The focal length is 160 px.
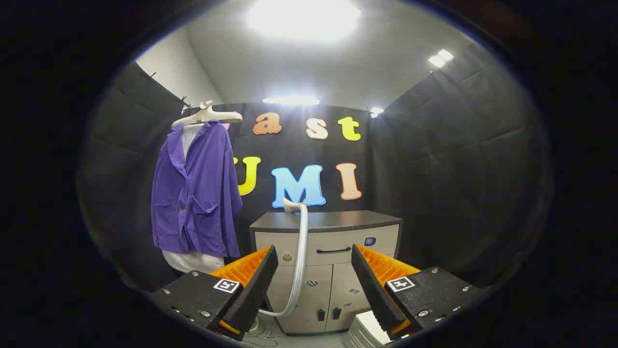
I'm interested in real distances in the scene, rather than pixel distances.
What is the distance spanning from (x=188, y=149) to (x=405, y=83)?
3591mm

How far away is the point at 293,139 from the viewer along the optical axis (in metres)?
1.137

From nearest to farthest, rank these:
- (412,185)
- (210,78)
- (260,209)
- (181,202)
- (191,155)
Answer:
(181,202)
(191,155)
(412,185)
(260,209)
(210,78)

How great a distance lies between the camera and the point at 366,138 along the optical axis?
47.28 inches

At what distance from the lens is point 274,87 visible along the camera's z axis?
8.985 ft

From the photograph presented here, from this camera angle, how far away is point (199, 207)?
0.410m

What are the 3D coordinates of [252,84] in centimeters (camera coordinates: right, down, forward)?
(-128.6, -230.7, 255.8)

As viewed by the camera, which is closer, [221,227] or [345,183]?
[221,227]

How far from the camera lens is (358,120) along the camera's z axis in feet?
4.093

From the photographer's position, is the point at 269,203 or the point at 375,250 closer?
the point at 375,250

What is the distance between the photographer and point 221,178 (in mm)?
478

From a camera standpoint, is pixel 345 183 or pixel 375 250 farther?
pixel 345 183

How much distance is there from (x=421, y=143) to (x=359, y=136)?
541mm

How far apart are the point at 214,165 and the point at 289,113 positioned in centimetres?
95.8

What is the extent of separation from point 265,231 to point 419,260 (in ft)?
2.917

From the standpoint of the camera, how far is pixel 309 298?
0.448m

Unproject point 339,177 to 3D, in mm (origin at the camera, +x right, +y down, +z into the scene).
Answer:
(176, -20, 1079)

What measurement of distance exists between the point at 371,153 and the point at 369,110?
0.543 meters

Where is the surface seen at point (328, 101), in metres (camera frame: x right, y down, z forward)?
(0.330, -2.111, 3.288)

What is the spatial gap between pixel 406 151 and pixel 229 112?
40.32 inches

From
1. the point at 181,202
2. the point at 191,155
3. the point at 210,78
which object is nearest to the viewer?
the point at 181,202

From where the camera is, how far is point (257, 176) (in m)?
1.025

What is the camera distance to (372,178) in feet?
3.580
